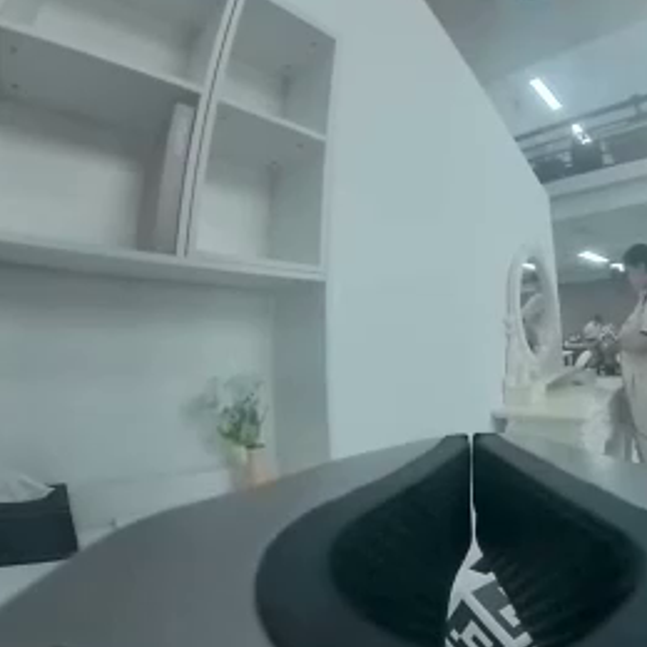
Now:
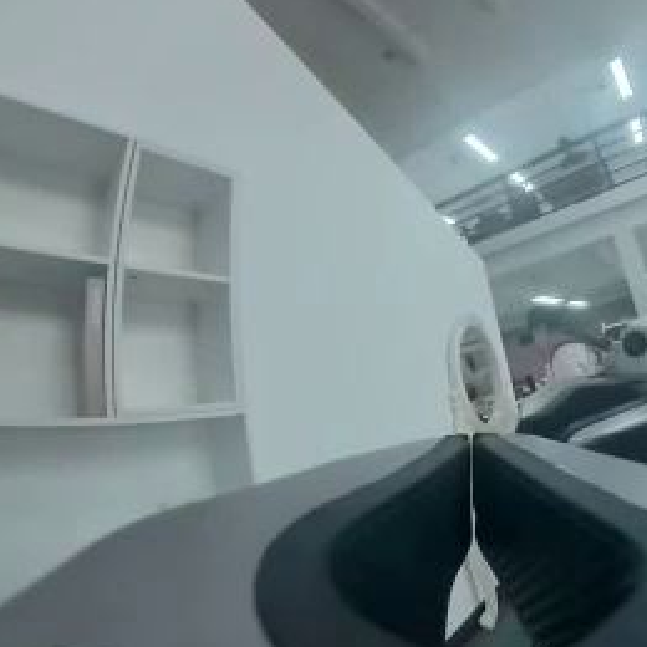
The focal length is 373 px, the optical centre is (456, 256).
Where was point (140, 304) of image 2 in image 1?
[220, 158]
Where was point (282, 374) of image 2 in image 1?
[354, 262]
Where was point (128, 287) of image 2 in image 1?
[217, 123]
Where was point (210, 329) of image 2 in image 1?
[292, 197]
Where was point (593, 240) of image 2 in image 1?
out of view
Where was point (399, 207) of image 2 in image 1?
[475, 125]
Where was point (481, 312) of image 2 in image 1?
[540, 248]
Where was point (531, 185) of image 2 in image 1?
[593, 136]
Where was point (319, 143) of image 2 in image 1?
[406, 44]
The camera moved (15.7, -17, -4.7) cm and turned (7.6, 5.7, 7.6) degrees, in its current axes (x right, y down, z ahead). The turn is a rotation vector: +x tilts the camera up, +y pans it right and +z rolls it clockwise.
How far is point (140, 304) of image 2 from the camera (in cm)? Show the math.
Same point in image 1: (220, 158)
Lens distortion: too large to triangulate
Depth by eye ≈ 81.3 cm
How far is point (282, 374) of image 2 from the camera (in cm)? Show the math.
Same point in image 1: (354, 262)
Lens distortion: too large to triangulate
Depth by eye ≈ 113.3 cm
